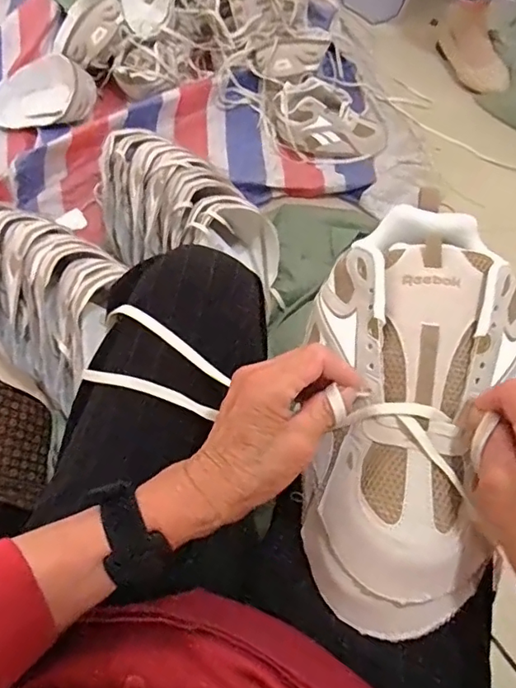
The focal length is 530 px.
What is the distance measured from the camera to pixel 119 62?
1.171m

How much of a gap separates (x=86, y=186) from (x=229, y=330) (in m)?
0.791

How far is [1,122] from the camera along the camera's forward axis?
1.169m

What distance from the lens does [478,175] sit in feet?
3.540

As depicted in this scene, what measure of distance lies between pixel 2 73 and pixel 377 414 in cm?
138.9

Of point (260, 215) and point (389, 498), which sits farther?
point (260, 215)

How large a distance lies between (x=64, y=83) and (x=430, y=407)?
48.87 inches

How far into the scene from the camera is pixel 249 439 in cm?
30.2

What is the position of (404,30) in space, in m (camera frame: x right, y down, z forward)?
(0.365, -0.780, 1.317)

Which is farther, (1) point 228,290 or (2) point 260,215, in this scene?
(2) point 260,215

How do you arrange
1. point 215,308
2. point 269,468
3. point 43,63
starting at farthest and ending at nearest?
point 43,63
point 215,308
point 269,468

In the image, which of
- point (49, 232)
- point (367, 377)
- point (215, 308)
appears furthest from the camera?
point (49, 232)

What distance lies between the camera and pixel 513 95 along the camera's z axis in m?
1.164

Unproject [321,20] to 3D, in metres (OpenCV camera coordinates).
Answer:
(0.161, -0.814, 1.330)

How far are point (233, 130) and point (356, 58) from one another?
36.8 cm

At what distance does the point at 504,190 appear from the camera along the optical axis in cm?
105.2

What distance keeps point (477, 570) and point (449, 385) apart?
0.117 meters

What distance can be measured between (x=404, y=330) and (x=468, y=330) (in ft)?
0.139

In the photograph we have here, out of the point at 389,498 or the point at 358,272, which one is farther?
the point at 358,272

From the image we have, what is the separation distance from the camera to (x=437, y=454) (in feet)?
1.100

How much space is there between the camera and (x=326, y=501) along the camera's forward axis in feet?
1.167

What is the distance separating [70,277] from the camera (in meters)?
0.814

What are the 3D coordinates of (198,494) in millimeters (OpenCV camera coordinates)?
(-34, 86, 301)
